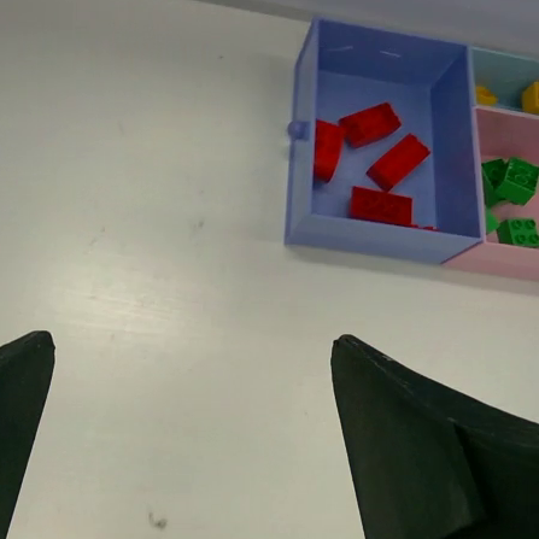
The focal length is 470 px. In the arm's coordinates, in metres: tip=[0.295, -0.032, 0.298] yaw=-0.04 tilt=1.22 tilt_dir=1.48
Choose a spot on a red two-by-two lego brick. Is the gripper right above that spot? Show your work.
Red two-by-two lego brick: pixel (370, 204)
Where the gripper would land: (157, 413)
Error right in the picture: about 0.205 m
Error up in the picture: about 0.203 m
Picture right, in the arm's axes = (cos(yaw), sin(yaw)) = (cos(-0.04), sin(-0.04)) = (0.999, -0.040)
Picture up, in the arm's axes = (-sin(yaw), cos(yaw)) = (0.040, 0.999)
Move = error right * picture right + error up * picture up = 0.205 * (0.999, -0.040) + 0.203 * (0.040, 0.999) = (0.213, 0.195) m
Target = tip + move = (0.295, -0.032) + (0.213, 0.195) = (0.508, 0.163) m
Distance to move = sqrt(0.213^2 + 0.195^2) = 0.289 m
Lined up (within 0.02 m)? 0.289 >= 0.02, so no
